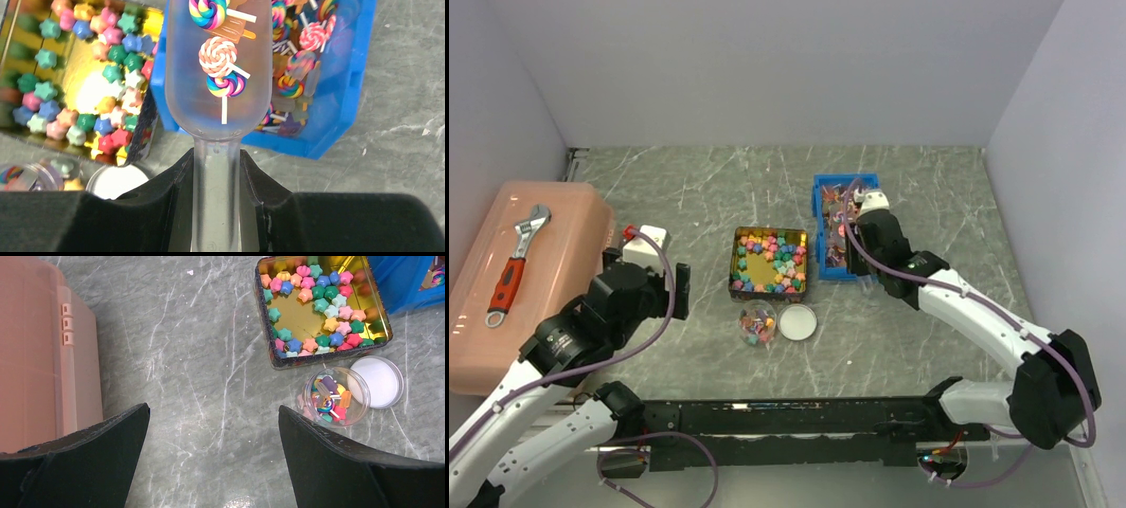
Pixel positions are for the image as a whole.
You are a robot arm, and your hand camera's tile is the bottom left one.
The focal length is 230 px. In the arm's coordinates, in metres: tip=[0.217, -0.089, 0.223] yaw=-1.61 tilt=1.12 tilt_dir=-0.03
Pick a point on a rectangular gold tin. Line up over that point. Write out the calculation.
Rectangular gold tin: pixel (300, 321)
Going straight down, the gripper lands at: (220, 426)
Error right in the picture ≈ 0.133 m
Error up in the picture ≈ 0.173 m
Picture right, in the arm's axes = (cos(yaw), sin(yaw)) = (cos(-1.61), sin(-1.61)) = (-0.039, -0.999)
Picture up, in the arm's axes = (-sin(yaw), cos(yaw)) = (0.999, -0.039)
Move = error right * picture right + error up * picture up = 0.133 * (-0.039, -0.999) + 0.173 * (0.999, -0.039) = (0.168, -0.140) m
Goal = tip + move = (0.217, -0.089) + (0.168, -0.140) = (0.385, -0.229) m
Length of the move = sqrt(0.168^2 + (-0.140)^2) = 0.219 m
Lined up before moving (within 0.02 m)? 0.219 >= 0.02, so no
